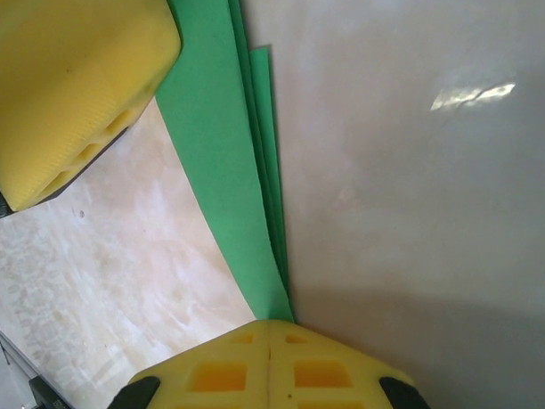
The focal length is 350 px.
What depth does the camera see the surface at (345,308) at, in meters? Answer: approx. 0.08 meters
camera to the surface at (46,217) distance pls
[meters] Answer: approx. 0.20 meters
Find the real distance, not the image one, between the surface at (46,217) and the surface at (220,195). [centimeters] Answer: approx. 16 centimeters
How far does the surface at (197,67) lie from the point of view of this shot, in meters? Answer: approx. 0.08 meters
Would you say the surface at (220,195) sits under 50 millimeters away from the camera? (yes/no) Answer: no
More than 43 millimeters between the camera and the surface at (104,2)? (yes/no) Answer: yes
